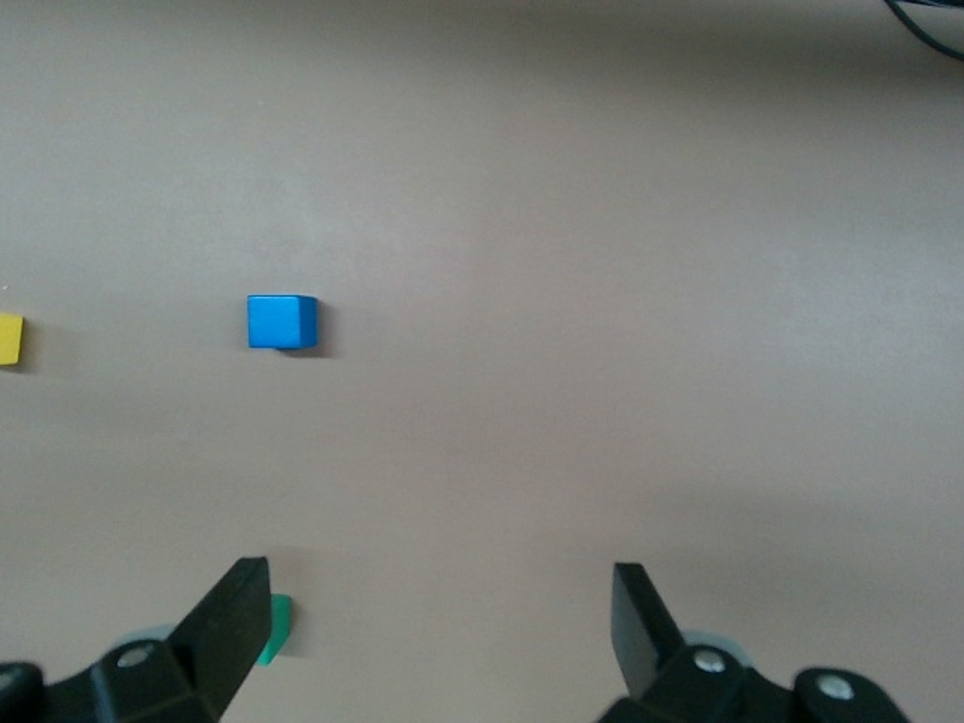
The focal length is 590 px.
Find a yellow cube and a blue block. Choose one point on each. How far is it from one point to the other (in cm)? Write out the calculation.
Yellow cube: pixel (11, 324), depth ≈ 59.4 cm
Blue block: pixel (282, 323), depth ≈ 54.8 cm
Offset across the image ≈ 29.7 cm
Depth offset = 59.4 - 54.8 = 4.6 cm
Straight-line distance = sqrt(offset across the image^2 + depth offset^2) = sqrt(29.7^2 + 4.6^2) = 30.1 cm
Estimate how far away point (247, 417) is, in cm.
60.0
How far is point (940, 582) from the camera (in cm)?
57.6
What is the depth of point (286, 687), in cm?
61.7
